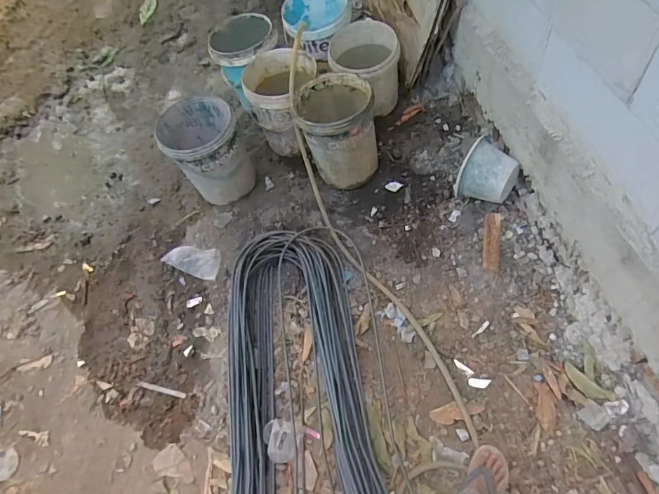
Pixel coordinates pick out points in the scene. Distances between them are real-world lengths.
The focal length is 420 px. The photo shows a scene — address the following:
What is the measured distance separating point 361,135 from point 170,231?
93.4 cm

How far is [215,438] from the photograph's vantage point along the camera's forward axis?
139.2 centimetres

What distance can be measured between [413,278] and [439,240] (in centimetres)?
18.2

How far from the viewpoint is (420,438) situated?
1.24 meters

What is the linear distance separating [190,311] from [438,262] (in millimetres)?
968

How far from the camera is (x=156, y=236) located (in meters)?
1.85

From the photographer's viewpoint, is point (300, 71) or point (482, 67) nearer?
point (482, 67)

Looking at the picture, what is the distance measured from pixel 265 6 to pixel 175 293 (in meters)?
1.74

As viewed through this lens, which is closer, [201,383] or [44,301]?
[201,383]

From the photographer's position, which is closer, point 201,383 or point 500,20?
point 500,20

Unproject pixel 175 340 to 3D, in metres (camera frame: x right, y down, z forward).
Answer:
(-0.574, 0.350, 1.598)

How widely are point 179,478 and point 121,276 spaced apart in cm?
84.5

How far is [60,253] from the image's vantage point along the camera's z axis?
187.4 cm

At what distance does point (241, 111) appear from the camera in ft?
6.90

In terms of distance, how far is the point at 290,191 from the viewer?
1798 mm

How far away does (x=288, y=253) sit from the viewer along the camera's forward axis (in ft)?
5.13

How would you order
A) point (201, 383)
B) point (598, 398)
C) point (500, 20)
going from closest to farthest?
point (598, 398) → point (500, 20) → point (201, 383)

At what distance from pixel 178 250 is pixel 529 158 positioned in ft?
4.60

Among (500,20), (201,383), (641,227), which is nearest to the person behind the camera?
(641,227)

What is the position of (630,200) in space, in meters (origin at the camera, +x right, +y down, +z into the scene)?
(0.731, -0.113, 0.972)

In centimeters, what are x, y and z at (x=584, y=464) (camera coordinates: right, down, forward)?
(70.6, 59.9, 111.2)

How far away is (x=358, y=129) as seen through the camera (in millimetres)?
1489

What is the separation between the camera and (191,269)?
173.6cm
